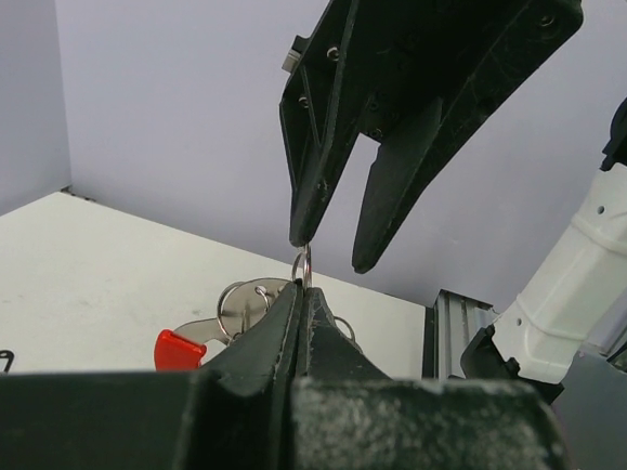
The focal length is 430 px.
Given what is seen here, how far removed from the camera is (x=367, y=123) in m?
0.205

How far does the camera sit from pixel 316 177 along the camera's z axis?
0.163m

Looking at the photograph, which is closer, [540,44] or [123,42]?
[540,44]

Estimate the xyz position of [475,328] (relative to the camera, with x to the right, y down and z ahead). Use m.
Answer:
(0.261, 0.150, 0.675)

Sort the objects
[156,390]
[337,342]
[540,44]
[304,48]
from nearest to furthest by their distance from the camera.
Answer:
[156,390] < [337,342] < [540,44] < [304,48]

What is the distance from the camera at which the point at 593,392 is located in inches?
23.36

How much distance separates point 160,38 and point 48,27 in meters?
0.187

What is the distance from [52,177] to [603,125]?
908 millimetres

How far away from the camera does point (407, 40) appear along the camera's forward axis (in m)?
0.162

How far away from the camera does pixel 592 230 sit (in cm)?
33.6

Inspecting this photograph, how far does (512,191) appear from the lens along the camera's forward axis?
2.088 ft

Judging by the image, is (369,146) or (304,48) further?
(369,146)

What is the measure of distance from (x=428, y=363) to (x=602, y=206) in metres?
0.331

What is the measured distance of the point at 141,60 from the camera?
700 millimetres

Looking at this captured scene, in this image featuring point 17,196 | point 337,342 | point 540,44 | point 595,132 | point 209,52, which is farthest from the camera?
point 17,196

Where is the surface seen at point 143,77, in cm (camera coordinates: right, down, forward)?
(-28.3, -26.2, 71.2)

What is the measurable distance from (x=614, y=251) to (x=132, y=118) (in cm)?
72.9

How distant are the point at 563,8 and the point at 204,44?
62.1 centimetres

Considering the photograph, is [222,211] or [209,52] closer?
[209,52]

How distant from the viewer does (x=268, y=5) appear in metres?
0.618

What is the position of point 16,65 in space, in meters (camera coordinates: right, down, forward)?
(-0.456, -0.260, 0.659)

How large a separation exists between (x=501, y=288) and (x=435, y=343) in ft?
0.566

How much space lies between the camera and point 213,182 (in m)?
0.764
